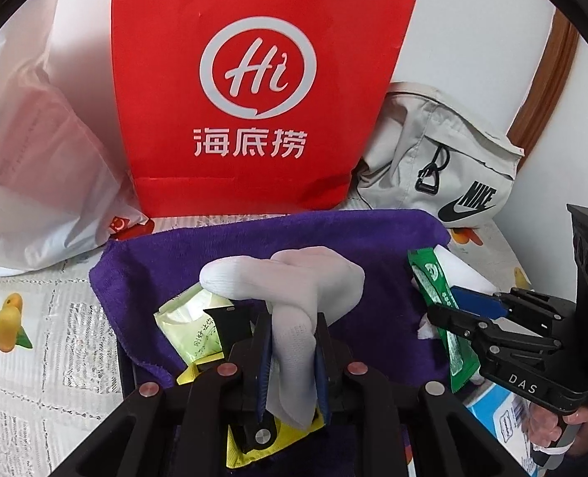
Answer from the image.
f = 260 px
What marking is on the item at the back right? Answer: A black Nike swoosh logo
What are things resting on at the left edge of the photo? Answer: A whitish textured surface with fruit prints
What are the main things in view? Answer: There are red, grey and whitish bags, a purple cloth, a crumpled white cloth, some green and yellow packets, and black robot grippers.
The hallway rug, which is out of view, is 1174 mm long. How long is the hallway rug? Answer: The hallway rug is 1174 mm long.
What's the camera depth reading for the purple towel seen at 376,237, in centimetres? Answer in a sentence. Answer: The distance between the camera and the purple towel seen at 376,237 comes out to 27.3 cm.
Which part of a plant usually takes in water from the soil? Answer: The roots usually take in water from the soil.
